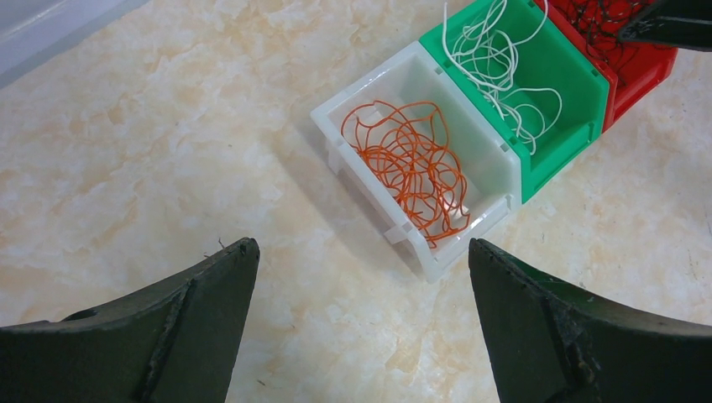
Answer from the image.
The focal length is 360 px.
For the white translucent bin near column 409, row 80, what's the left/right correction for the gripper (millimetres)? No need to be exact. Digits only. Use signs: + is right.
+45

How far must you still advance to be level with the green plastic bin near column 555, row 67 (millimetres)? No need to be exact. Digits only.
253

State the lateral offset of the green plastic bin near column 555, row 67 with respect to the gripper tips. Answer in millimetres. No need to be exact. Digits only. Count right as positive.
+193

whats the distance gripper tips -> the red plastic bin near column 634, row 65
Answer in millimetres. No need to be exact. Digits only.
430

How much more forward travel do the fingers need to be level with the white translucent bin near column 409, row 80 (millimetres)? No need to be exact. Digits only.
232

